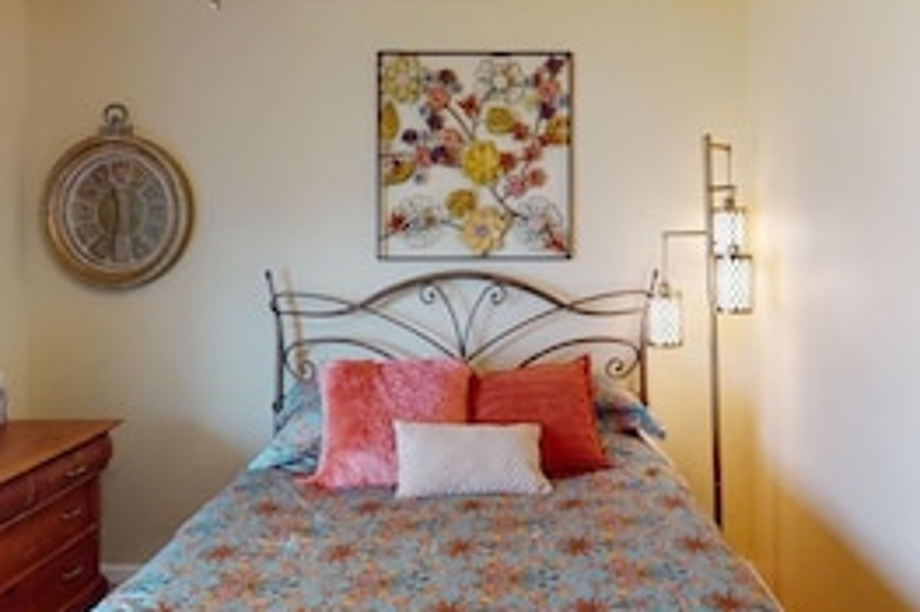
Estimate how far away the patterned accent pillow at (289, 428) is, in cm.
305.4
